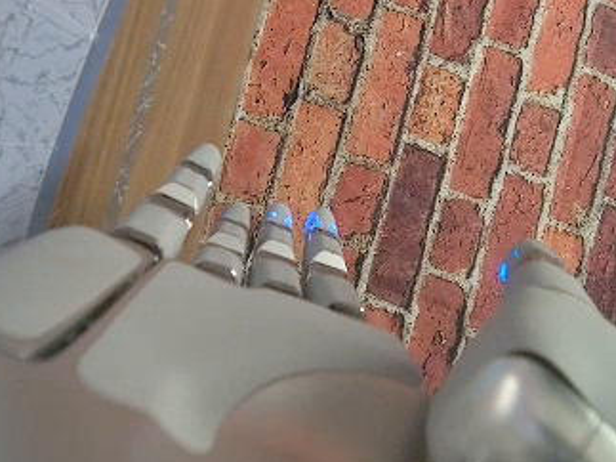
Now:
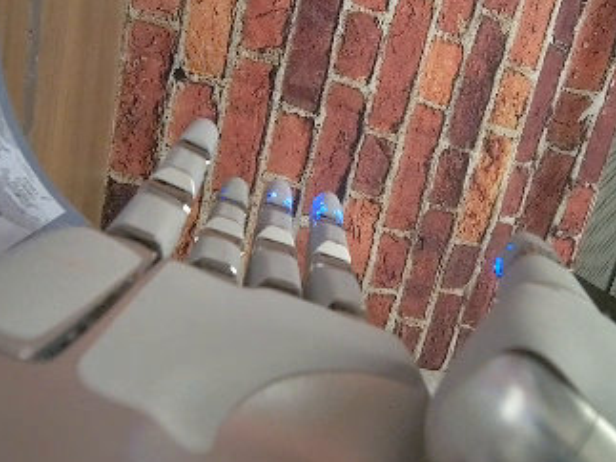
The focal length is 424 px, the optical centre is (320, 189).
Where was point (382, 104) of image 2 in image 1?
[486, 301]
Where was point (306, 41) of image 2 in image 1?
[397, 228]
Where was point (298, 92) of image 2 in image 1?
[387, 284]
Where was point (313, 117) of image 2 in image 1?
[404, 314]
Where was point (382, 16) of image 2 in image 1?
[484, 203]
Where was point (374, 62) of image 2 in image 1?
[476, 253]
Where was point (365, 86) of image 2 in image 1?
[465, 280]
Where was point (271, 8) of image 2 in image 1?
[361, 193]
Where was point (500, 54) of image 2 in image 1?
out of view
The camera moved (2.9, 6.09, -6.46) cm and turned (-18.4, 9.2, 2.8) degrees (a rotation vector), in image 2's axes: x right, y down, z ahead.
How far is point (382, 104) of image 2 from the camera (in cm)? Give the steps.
Same point in image 1: (486, 301)
Lens distortion: small, but non-square pixels can throw off triangulation
Estimated depth ≈ 63.1 cm
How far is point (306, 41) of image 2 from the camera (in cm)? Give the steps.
Same point in image 1: (397, 228)
Lens distortion: small, but non-square pixels can throw off triangulation
Estimated depth ≈ 58.4 cm
